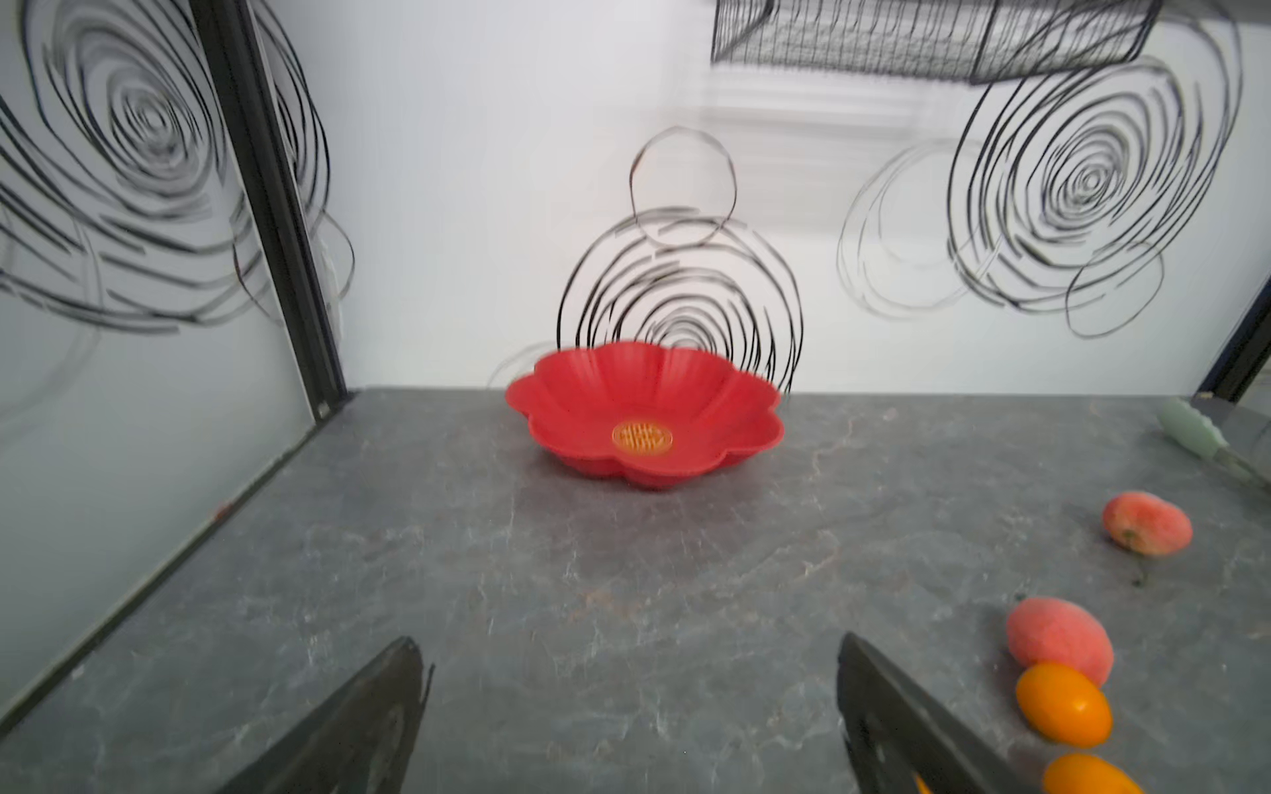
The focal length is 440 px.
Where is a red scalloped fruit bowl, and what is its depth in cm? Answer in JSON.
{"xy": [642, 411], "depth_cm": 48.4}
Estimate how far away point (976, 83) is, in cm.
46.1
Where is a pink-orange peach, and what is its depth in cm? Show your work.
Pixel: (1056, 632)
Opposite edges: (1054, 662), (1070, 603)
Span in pixels = √((1070 - 1054)² + (662 - 603)²) = 61 px
Actual span ≈ 3.3 cm
Distance = focal length × actual span / span in pixels = 440 × 3.3 / 61 = 23.8 cm
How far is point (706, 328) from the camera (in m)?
0.56
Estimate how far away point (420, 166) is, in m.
0.48
